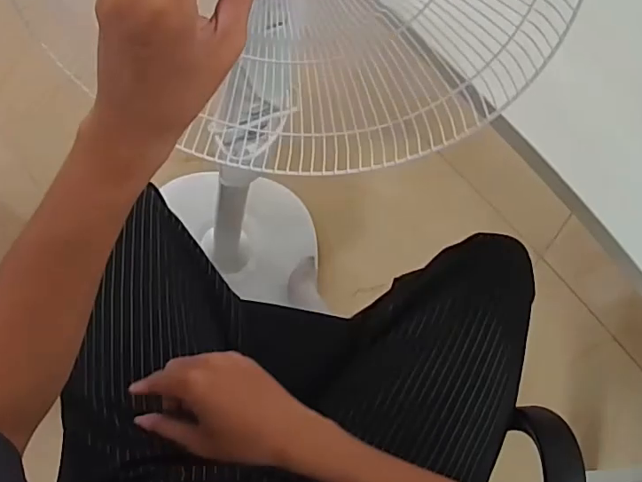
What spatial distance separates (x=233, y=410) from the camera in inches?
14.86

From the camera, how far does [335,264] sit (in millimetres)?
1290

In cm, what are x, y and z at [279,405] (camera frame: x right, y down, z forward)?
(-2.8, 12.3, 39.4)

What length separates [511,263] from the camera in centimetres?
71.0

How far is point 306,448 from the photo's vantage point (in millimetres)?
381

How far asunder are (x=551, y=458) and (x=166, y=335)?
0.443 meters

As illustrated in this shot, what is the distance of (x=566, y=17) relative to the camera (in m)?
0.327

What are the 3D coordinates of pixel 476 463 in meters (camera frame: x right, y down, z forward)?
(0.166, 0.236, 0.524)

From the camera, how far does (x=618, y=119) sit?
22.94 inches

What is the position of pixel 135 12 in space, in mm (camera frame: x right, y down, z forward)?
(-84, -103, 223)

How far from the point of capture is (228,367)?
396 mm

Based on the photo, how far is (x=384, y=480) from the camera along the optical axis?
383mm

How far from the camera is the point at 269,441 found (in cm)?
37.7
